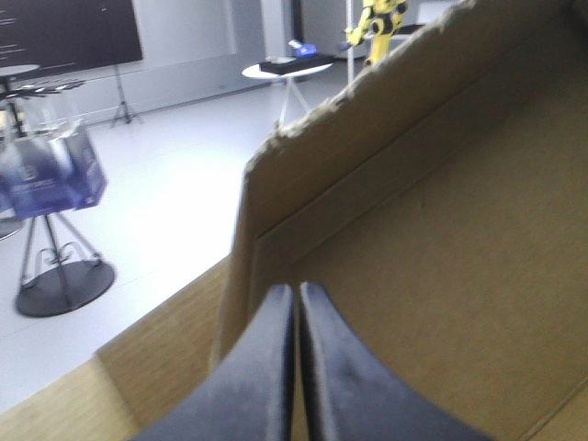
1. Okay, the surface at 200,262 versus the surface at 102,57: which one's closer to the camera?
The surface at 200,262
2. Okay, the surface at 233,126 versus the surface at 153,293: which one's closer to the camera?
The surface at 153,293
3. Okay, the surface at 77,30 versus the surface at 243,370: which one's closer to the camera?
The surface at 243,370
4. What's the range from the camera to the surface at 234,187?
11.4 ft
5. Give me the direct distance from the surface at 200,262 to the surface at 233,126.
9.0 ft
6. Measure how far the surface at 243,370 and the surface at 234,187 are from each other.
11.3 ft
